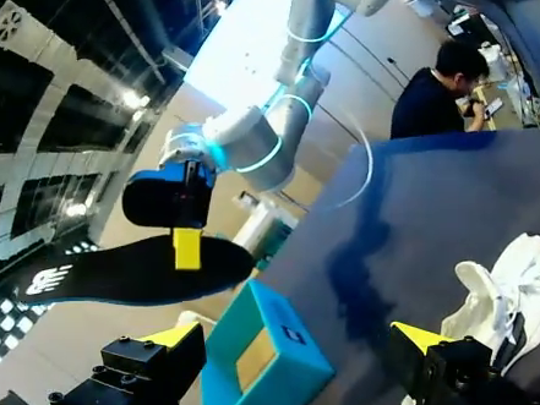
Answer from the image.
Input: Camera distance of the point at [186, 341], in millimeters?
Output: 83 mm
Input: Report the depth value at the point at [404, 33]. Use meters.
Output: 1.94 m
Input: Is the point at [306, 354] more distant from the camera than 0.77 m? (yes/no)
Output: no
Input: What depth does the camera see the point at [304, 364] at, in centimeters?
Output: 40 cm
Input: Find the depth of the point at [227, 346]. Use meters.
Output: 0.74 m
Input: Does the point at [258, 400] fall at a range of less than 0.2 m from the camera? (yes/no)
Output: no
